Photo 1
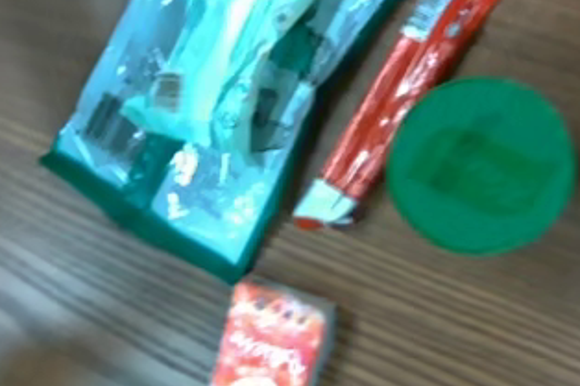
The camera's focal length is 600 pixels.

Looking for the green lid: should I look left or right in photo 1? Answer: Right
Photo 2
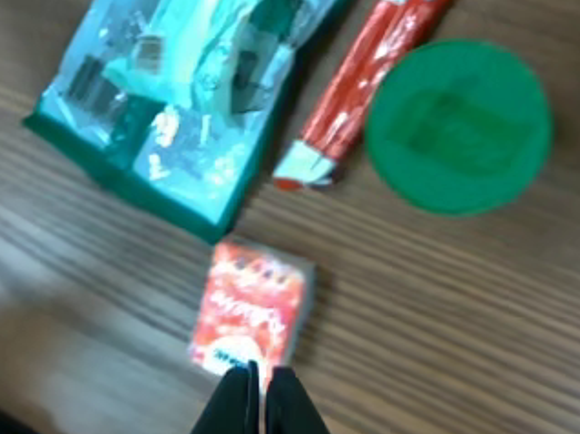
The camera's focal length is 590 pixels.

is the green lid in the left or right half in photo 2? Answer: Right
